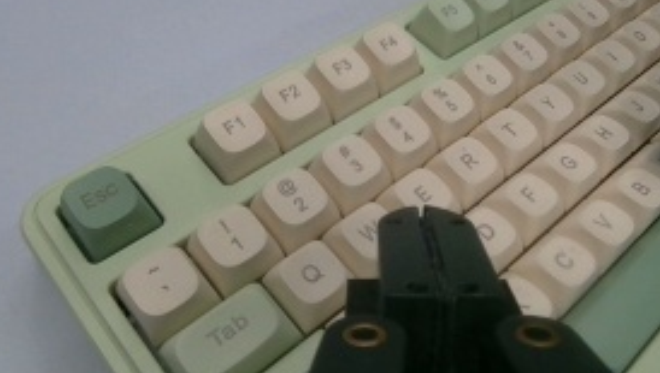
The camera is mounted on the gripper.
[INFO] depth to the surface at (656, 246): 13.4 cm
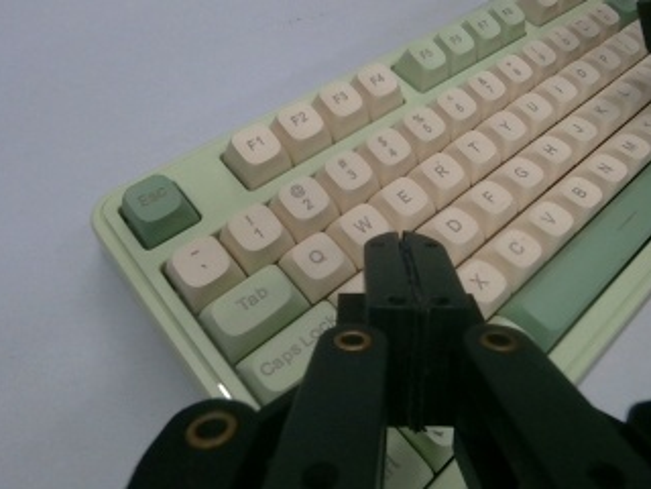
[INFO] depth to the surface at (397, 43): 25.2 cm
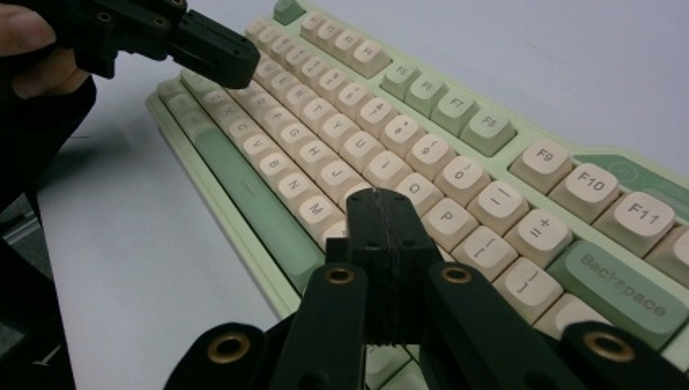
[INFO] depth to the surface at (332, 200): 16.7 cm
